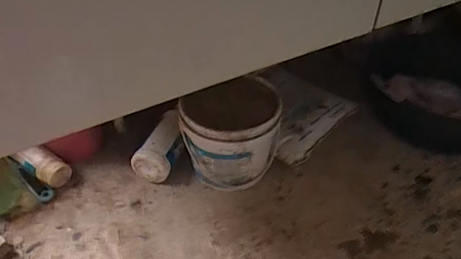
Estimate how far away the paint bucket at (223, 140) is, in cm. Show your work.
Edges: (235, 78), (235, 190)
Physical span: about 19.0 cm
Span in pixels = 190 - 78 = 112 px
Focal length: about 400 px
Distance from the camera = focal length * physical span / span in pixels = 400 * 19.0 / 112 = 67.9 cm
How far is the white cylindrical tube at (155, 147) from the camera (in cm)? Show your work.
Edges: (177, 109), (132, 170)
Physical span: about 13.5 cm
Span in pixels = sqrt((177 - 132)^2 + (170 - 109)^2) = 76 px
Distance from the camera = focal length * physical span / span in pixels = 400 * 13.5 / 76 = 71.1 cm
